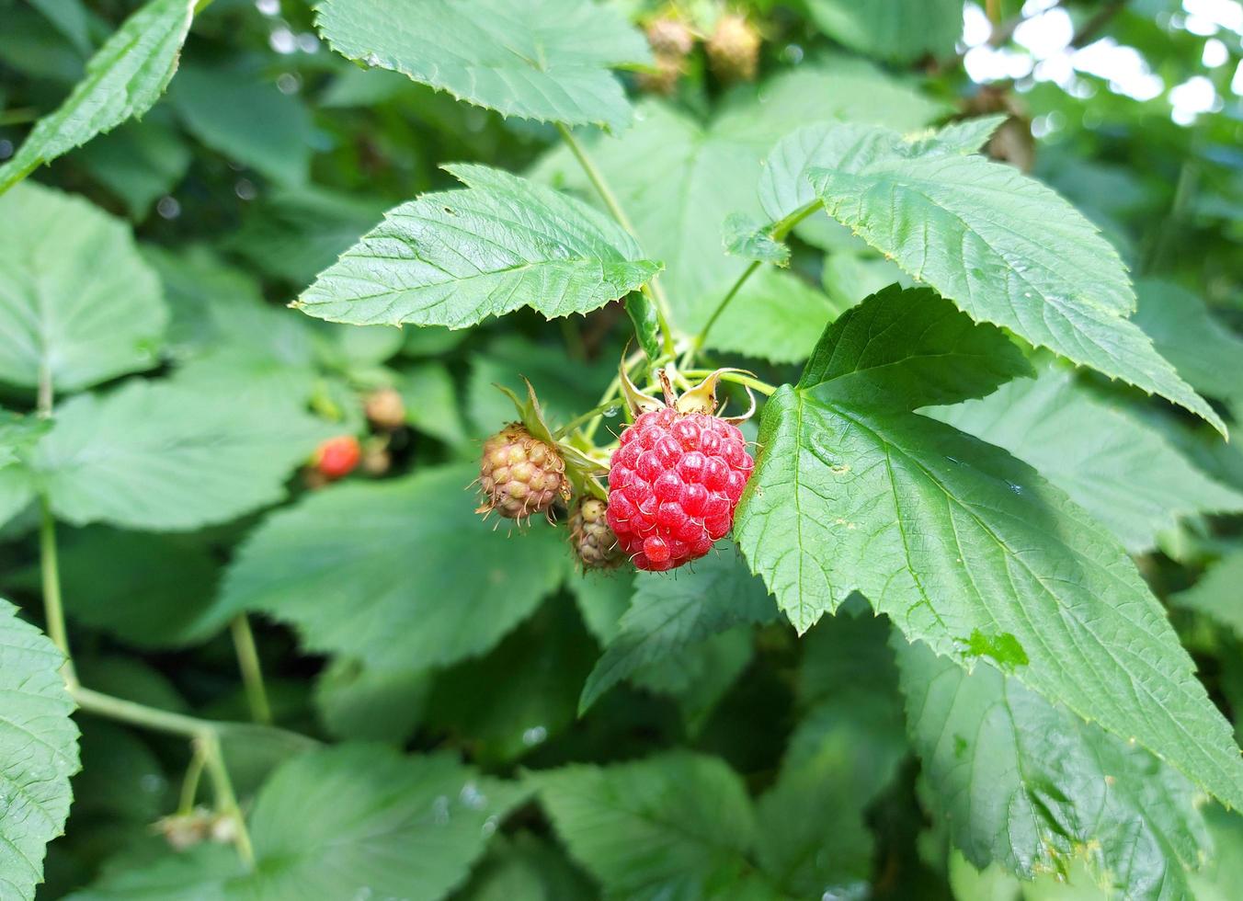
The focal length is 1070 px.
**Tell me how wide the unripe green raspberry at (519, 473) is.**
1.1 centimetres

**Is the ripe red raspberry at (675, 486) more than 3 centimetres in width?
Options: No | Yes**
No

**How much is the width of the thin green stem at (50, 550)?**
0.3 centimetres

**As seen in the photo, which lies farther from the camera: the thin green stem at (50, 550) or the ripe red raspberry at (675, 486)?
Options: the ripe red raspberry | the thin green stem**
the thin green stem

